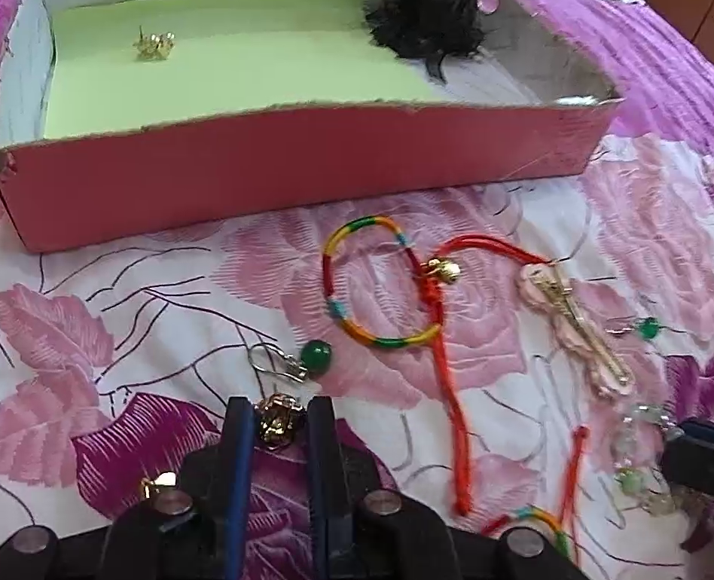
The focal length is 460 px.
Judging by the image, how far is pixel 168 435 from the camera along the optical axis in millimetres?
113

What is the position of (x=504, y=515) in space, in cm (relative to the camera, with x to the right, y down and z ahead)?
(4.6, 6.5, 12.0)

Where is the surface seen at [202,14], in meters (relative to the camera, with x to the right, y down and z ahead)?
(-0.082, -0.160, 0.221)

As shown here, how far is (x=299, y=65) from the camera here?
0.222m

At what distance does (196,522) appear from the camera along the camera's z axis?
0.070 meters

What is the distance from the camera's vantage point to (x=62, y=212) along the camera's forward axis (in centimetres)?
11.8

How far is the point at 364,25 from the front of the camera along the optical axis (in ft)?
0.857

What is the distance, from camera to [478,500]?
121 millimetres

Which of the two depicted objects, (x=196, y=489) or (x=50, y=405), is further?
(x=50, y=405)

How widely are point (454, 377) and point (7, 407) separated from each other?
0.440ft

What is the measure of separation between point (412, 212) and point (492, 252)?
0.036 m

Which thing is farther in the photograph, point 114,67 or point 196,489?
point 114,67

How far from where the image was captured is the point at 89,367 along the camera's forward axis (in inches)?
4.48

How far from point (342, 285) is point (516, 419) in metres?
0.072

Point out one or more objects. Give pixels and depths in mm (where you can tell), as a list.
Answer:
- rainbow cord bracelet (371, 279)
- pink hair clip (578, 325): 169 mm
- red box (285, 181): 149 mm
- gold earring (279, 419): 121 mm

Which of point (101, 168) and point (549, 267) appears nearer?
point (101, 168)

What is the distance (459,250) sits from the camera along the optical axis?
6.92 inches

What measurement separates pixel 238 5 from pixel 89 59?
92 millimetres
